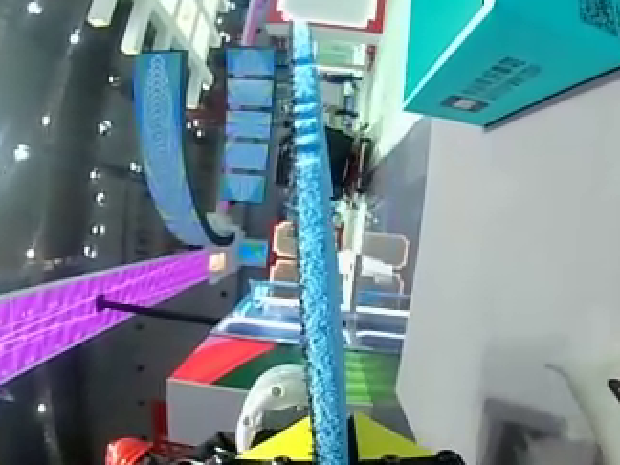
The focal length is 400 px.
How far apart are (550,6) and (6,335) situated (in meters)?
7.332

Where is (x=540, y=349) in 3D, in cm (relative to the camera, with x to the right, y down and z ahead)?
(24.3, 12.0, 36.6)

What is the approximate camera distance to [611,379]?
8.6cm

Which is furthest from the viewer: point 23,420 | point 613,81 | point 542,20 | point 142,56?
point 142,56

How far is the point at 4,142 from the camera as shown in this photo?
4.563m

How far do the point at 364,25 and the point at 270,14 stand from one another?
1827mm

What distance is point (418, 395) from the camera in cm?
78.5

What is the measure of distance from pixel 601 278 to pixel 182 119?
7690 millimetres

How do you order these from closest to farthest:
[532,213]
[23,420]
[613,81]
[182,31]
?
1. [613,81]
2. [532,213]
3. [23,420]
4. [182,31]

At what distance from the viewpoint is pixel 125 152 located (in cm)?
727.8

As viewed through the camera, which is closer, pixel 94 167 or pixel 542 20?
pixel 542 20

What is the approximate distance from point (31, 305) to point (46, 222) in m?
1.437

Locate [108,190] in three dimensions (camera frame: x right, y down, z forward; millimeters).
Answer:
(-3834, -864, 7043)

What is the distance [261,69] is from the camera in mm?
7294

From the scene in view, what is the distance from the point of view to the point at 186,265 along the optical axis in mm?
7964

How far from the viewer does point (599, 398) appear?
0.272ft

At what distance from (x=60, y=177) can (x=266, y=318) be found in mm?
4385

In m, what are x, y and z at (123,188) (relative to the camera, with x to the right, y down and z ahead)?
(-3.699, -0.930, 7.456)

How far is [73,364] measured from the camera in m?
6.503

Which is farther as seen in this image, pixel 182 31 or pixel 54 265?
pixel 182 31

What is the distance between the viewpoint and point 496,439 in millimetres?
416

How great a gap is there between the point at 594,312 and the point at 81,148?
737.6 cm

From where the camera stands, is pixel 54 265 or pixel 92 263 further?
pixel 92 263
